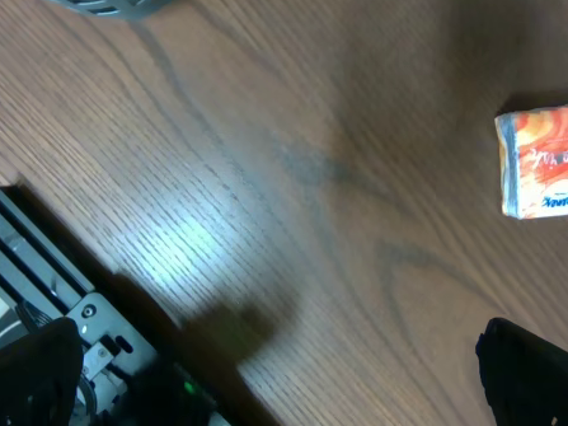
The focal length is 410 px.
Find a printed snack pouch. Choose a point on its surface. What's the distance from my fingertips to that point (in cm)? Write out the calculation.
Where the fingertips would meet: at (272, 344), depth ≈ 9.5 cm
Printed snack pouch: at (543, 134), depth ≈ 26.9 cm
Ahead = object depth - fingertip depth = 26.9 - 9.5 = 17.4 cm
Right of the fingertips ≈ 17.6 cm
Down from the fingertips ≈ -7.6 cm
Total distance = sqrt(ahead^2 + right^2 + down^2) = sqrt(17.4^2 + 17.6^2 + (-7.6)^2) = 25.9 cm
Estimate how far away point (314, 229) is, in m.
0.314
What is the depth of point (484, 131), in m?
0.302
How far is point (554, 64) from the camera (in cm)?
29.7
